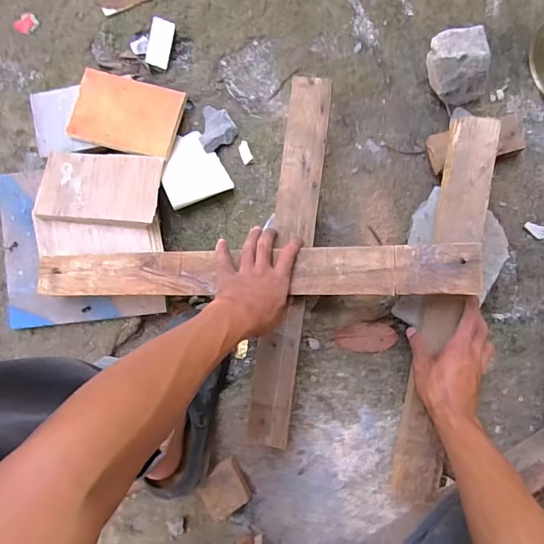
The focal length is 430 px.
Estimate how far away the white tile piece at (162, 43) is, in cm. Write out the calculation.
Opposite edges: (165, 19), (155, 67)
Actual size ≈ 8.1 cm
Apparent size = sqrt((165 - 155)^2 + (67 - 19)^2) = 49 px
Depth = focal length * actual size / apparent size = 430 * 8.1 / 49 = 71.1 cm
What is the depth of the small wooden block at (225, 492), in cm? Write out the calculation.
Opposite edges: (203, 503), (245, 475)
Actual size ≈ 7.6 cm
Apparent size = sqrt((245 - 203)^2 + (503 - 475)^2) = 50 px
Depth = focal length * actual size / apparent size = 430 * 7.6 / 50 = 65.4 cm
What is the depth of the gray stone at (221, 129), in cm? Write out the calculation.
Opposite edges: (209, 105), (209, 153)
Actual size ≈ 7.6 cm
Apparent size = 153 - 105 = 48 px
Depth = focal length * actual size / apparent size = 430 * 7.6 / 48 = 68.1 cm
